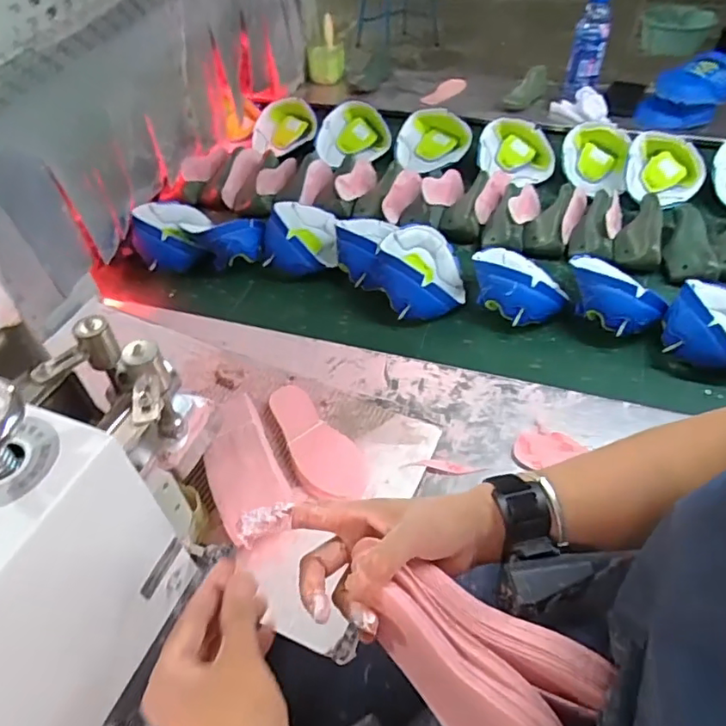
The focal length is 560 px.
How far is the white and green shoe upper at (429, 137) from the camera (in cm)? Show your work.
Edge pixels: (395, 142), (472, 141)
Real span ≈ 16.2 cm
Span in pixels = √((472 − 395)² + (142 − 141)²) = 77 px
Distance = focal length × real span ÷ span in pixels = 560 × 16.2 ÷ 77 = 117.8 cm
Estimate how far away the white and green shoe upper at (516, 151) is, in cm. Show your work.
Edge pixels: (476, 157), (555, 157)
Real span ≈ 16.1 cm
Span in pixels = 555 − 476 = 79 px
Distance = focal length × real span ÷ span in pixels = 560 × 16.1 ÷ 79 = 114.1 cm
